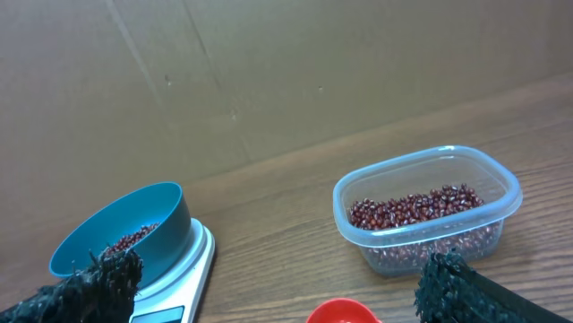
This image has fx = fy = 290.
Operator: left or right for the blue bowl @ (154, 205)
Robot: Left.
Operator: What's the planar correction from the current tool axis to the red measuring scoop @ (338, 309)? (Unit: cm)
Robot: 4.6cm right; 14.6cm down.
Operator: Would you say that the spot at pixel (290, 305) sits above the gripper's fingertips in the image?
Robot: No.
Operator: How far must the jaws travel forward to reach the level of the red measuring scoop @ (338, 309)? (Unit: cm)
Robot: 9.9cm.
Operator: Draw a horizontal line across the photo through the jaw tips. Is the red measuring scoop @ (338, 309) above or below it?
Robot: Below.
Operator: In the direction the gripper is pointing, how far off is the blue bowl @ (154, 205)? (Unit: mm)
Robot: 302mm.
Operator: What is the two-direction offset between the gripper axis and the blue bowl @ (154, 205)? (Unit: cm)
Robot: 20.1cm left; 17.6cm down.
